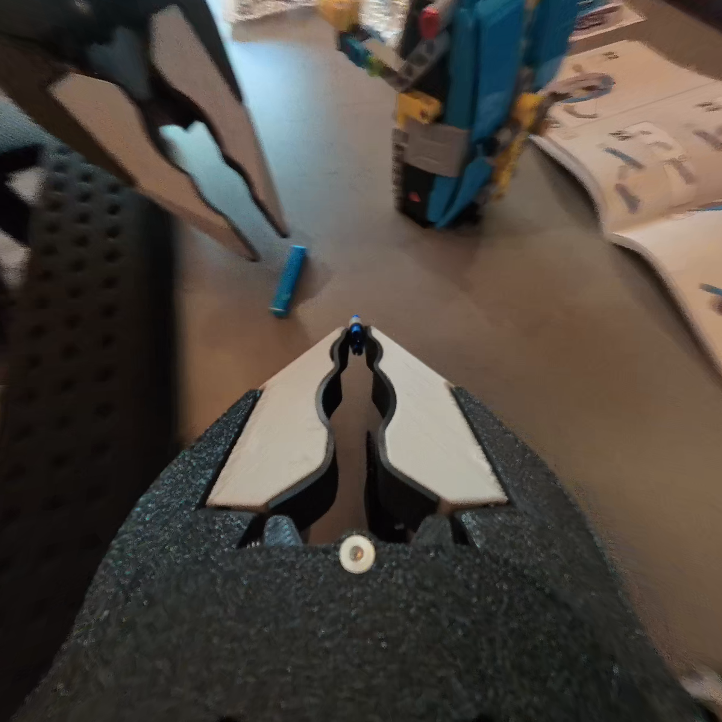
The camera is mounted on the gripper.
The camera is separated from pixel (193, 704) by 1.5 inches.
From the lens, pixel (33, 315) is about 7.6 inches away.
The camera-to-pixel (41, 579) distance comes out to 5.5 inches.
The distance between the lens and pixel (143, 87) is 6.3 inches.
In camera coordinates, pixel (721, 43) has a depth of 10.1 inches.
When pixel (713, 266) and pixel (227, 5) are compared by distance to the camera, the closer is pixel (713, 266).
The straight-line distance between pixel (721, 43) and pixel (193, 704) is 19.7 inches.
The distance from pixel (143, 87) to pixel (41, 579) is 9.8 inches.
